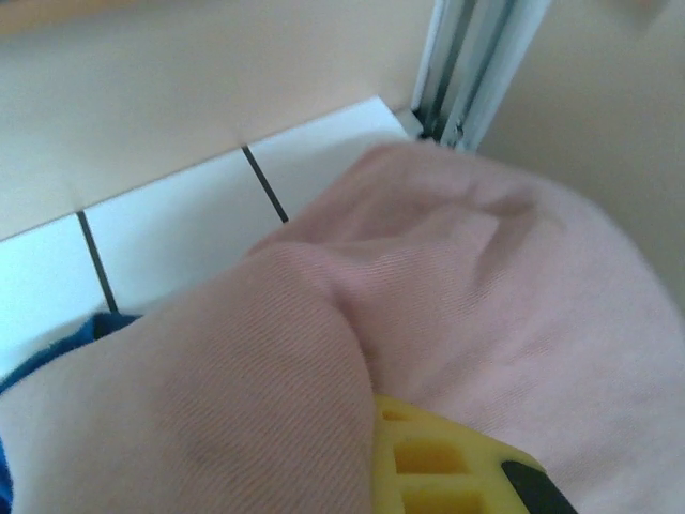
From this vantage point, how far off is pixel <580, 164>? Tell me briefly.
=> The z-distance from the camera to pixel <580, 164> is 23.5 cm.
Measure pixel <238, 48> to pixel <485, 134>, straight line. Tell me briefly.
=> Taking depth into account, pixel <238, 48> and pixel <485, 134> are 17.2 cm apart.
Is the camera more than 10 cm away from pixel <664, 122>? Answer yes or no.
=> yes
I want to know how far pixel <243, 17> is from pixel <625, 420>. Tell me briefly.
=> Between pixel <243, 17> and pixel <625, 420>, the distance is 22.4 cm.
